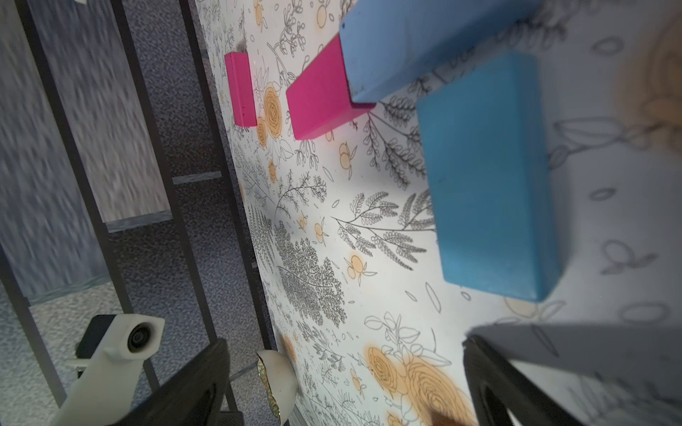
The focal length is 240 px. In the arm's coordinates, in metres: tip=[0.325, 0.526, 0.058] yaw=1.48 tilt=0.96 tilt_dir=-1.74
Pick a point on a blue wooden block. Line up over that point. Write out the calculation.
Blue wooden block: pixel (481, 126)
Going straight down, the gripper lands at: (419, 303)
Gap right in the image ≈ 0.020 m
Gap up in the image ≈ 0.079 m
Image right, in the arm's axes = (cos(yaw), sin(yaw)) = (cos(1.48), sin(1.48)) = (0.091, 0.996)
Image up, in the arm's axes = (-sin(yaw), cos(yaw)) = (-0.996, 0.091)
Move = gap right × image right + gap up × image up = 0.020 × (0.091, 0.996) + 0.079 × (-0.996, 0.091) = (-0.077, 0.027) m
Target = tip + move = (0.325, 0.526) + (-0.077, 0.027) = (0.248, 0.553) m
Distance to move = √((-0.077)² + 0.027²) = 0.082 m
Lined up to begin with (within 0.02 m)? 0.082 ≥ 0.02, so no
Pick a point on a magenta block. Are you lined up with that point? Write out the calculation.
Magenta block: pixel (238, 85)
Going straight down, the gripper lands at: (419, 303)
Gap right in the image ≈ -0.214 m
Gap up in the image ≈ 0.102 m
Image right, in the arm's axes = (cos(yaw), sin(yaw)) = (cos(1.48), sin(1.48)) = (0.091, 0.996)
Image up, in the arm's axes = (-sin(yaw), cos(yaw)) = (-0.996, 0.091)
Move = gap right × image right + gap up × image up = -0.214 × (0.091, 0.996) + 0.102 × (-0.996, 0.091) = (-0.121, -0.204) m
Target = tip + move = (0.325, 0.526) + (-0.121, -0.204) = (0.204, 0.322) m
Distance to move = √((-0.121)² + (-0.204)²) = 0.237 m
Lined up (within 0.02 m)? 0.237 ≥ 0.02, so no
